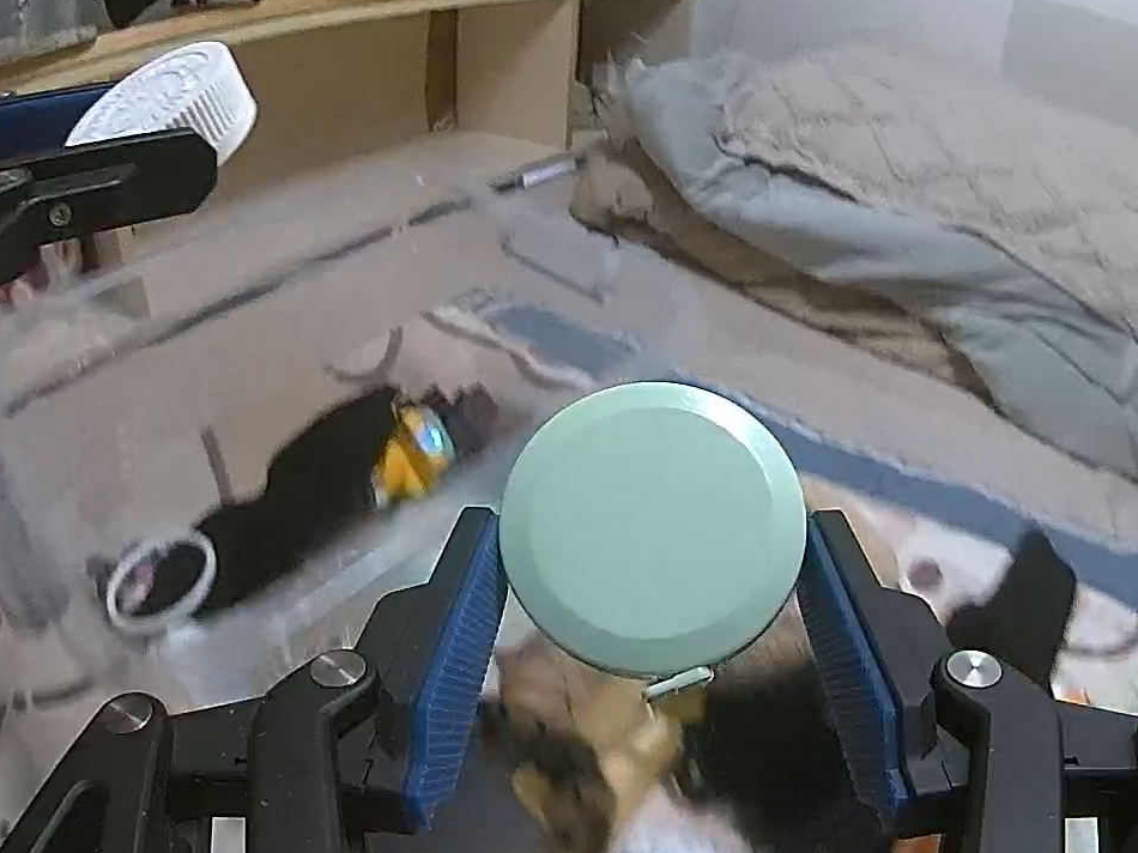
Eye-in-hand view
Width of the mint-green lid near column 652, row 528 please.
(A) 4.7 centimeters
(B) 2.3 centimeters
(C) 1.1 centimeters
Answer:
A
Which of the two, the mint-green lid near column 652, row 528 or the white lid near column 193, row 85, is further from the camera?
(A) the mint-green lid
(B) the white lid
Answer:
B
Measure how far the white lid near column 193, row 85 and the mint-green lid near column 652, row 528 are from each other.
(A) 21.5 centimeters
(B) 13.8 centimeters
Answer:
B
